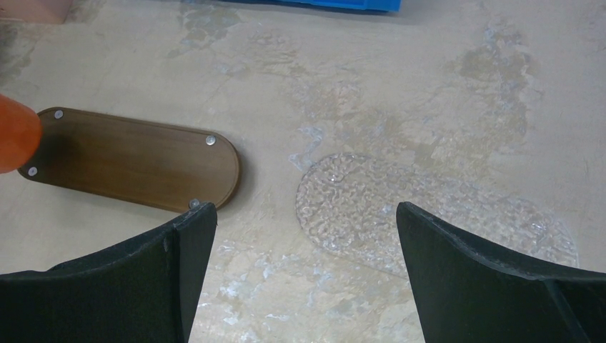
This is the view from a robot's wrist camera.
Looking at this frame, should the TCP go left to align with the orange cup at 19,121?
yes
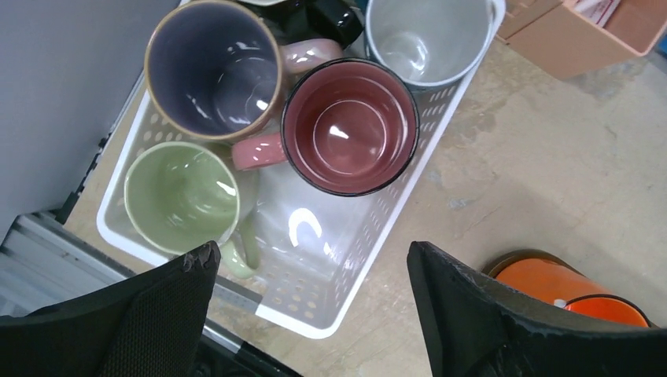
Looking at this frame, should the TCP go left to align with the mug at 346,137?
no
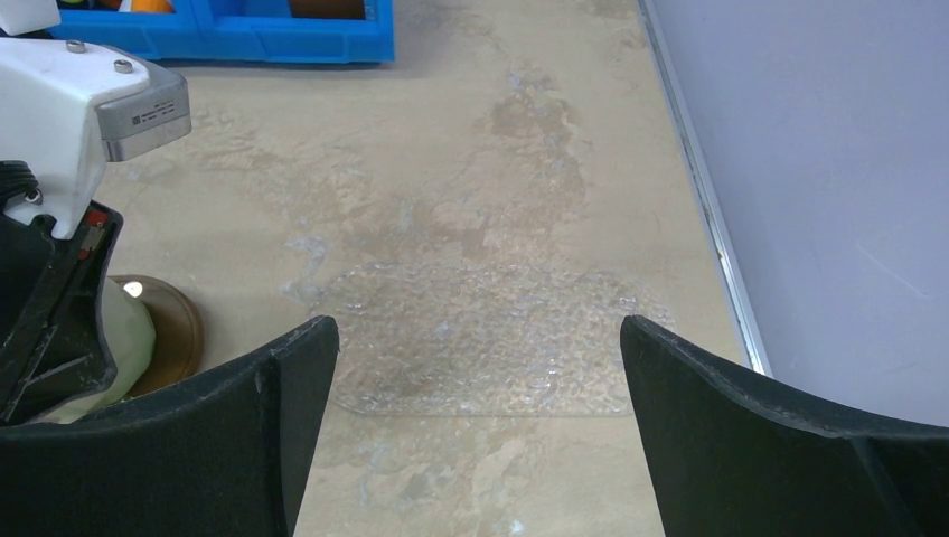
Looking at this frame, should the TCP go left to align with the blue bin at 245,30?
yes
